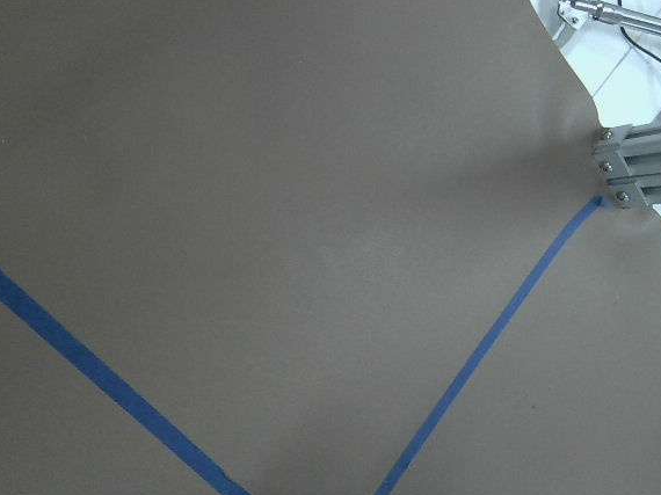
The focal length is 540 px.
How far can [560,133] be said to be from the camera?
1.418 ft

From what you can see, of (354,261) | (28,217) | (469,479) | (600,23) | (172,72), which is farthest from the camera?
(600,23)

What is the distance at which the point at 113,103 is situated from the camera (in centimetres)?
27.6

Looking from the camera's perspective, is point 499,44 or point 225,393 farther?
point 499,44

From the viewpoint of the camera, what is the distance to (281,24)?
0.319 m

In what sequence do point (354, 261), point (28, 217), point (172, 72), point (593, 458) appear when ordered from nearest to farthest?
1. point (28, 217)
2. point (172, 72)
3. point (354, 261)
4. point (593, 458)

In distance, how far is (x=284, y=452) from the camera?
0.324 metres

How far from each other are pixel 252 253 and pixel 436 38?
0.200 m

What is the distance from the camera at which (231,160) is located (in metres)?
0.306

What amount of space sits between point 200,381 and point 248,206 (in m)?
0.102

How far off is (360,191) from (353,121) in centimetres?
4.5

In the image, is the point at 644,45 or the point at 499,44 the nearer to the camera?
the point at 499,44

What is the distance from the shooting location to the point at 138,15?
0.921 ft

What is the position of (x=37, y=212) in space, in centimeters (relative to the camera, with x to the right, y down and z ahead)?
(-14.2, -1.7, 26.0)

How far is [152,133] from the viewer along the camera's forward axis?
0.936 ft

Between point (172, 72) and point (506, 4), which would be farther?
point (506, 4)

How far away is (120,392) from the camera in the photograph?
11.01 inches

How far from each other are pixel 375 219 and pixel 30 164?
7.83 inches

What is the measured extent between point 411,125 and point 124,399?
24.4 centimetres

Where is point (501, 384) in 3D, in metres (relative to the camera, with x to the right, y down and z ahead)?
(0.128, 0.103, 0.406)

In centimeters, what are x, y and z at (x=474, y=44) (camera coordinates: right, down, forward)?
(10.5, -14.8, 39.0)

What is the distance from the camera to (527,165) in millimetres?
416

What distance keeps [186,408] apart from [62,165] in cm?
14.3
